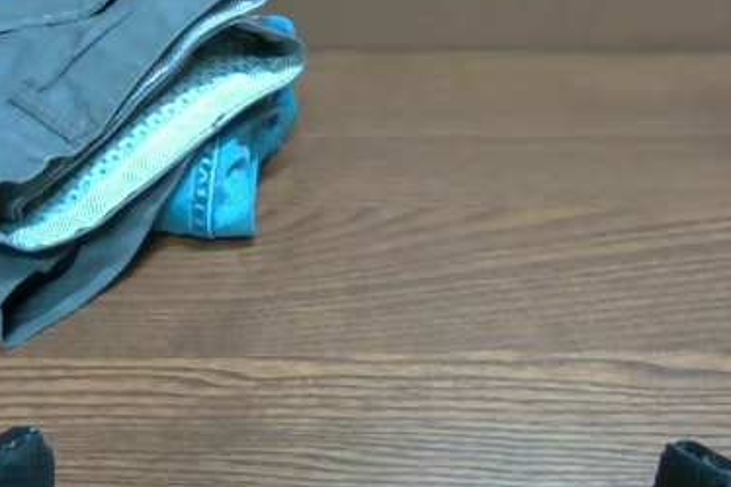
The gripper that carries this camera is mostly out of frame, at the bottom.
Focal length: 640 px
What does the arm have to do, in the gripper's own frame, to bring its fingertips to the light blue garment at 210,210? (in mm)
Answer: left: 85, down: 72, forward: 263
